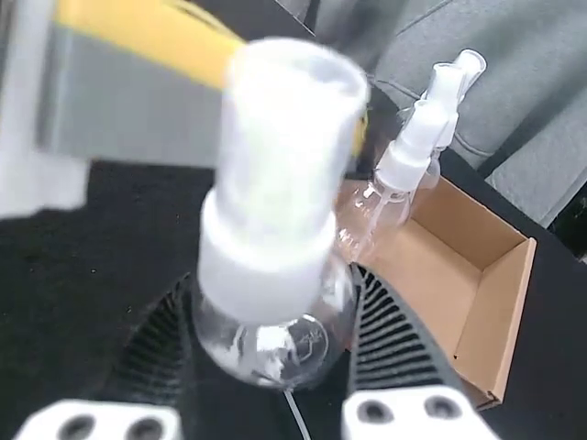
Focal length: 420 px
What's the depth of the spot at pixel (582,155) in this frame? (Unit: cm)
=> 58.0
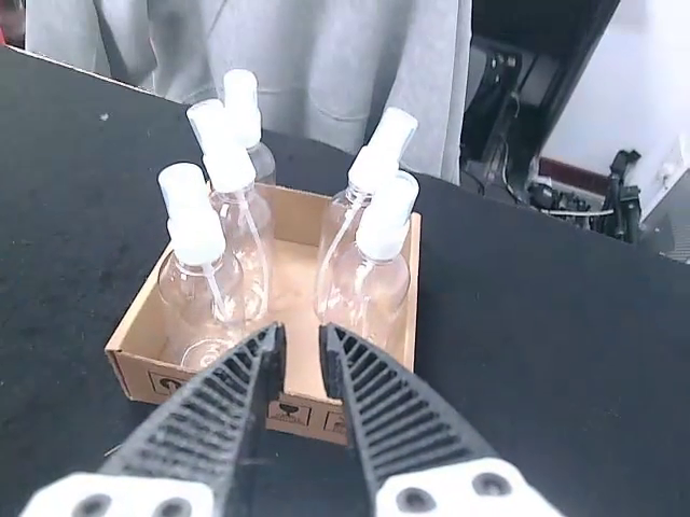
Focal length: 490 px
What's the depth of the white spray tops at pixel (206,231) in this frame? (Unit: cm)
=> 23.4
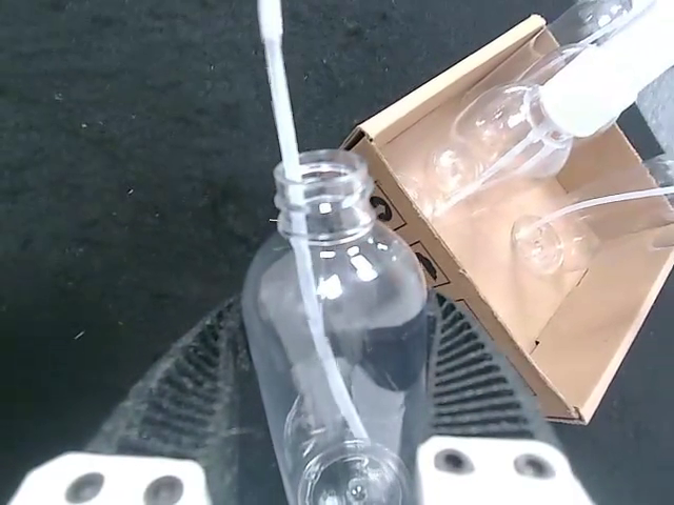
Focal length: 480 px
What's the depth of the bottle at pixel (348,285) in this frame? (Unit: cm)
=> 10.7
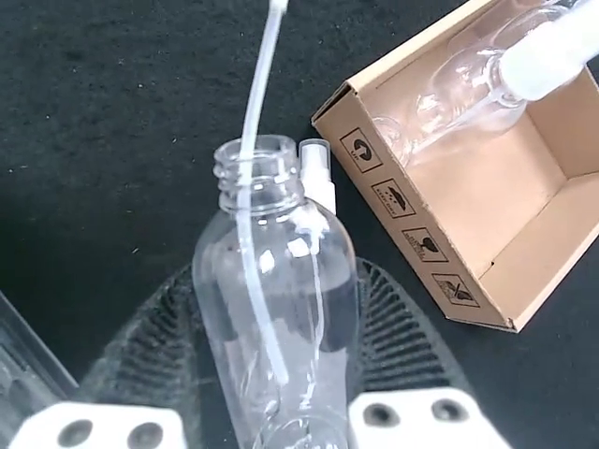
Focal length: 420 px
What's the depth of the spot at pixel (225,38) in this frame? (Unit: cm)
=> 24.9
